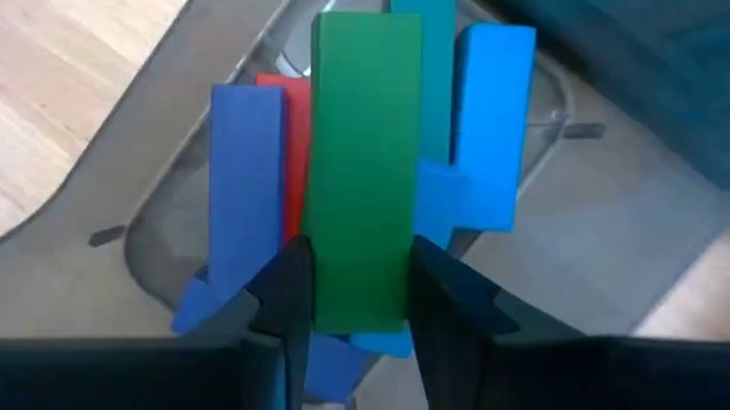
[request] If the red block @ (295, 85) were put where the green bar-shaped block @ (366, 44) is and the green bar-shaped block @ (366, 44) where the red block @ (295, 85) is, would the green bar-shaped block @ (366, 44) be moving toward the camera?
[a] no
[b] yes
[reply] [a] no
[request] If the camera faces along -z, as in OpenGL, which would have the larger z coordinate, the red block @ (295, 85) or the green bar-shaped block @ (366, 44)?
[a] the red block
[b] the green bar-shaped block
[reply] [b] the green bar-shaped block
